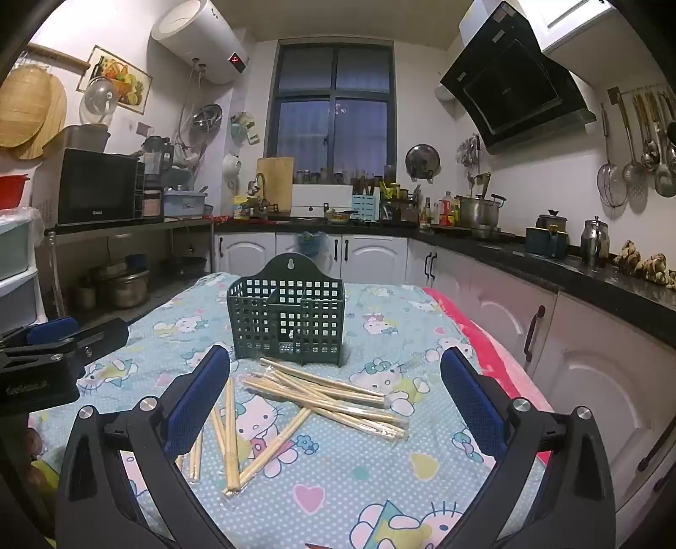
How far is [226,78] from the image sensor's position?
1.480m

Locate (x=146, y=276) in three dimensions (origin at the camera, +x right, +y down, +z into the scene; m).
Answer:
(-0.860, -0.003, 0.954)

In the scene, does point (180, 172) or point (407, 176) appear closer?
point (180, 172)

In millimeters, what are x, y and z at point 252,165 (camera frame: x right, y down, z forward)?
(-714, -960, 1998)

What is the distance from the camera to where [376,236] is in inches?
61.35

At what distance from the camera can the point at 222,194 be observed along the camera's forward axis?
1811 millimetres

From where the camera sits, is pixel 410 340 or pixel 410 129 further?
pixel 410 129

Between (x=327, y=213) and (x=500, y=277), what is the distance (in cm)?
147.2

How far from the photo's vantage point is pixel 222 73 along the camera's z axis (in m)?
1.380

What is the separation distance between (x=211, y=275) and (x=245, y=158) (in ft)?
5.144

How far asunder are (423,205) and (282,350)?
1895mm

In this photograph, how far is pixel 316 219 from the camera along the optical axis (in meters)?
2.001

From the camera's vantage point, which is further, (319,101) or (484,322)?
(319,101)

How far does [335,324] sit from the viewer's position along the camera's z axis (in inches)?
14.96

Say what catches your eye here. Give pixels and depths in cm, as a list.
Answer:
- dark counter [549, 270]: 37.8 cm

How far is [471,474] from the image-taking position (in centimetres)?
17.2

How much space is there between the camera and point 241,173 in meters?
2.008

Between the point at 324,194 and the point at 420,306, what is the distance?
5.305 ft
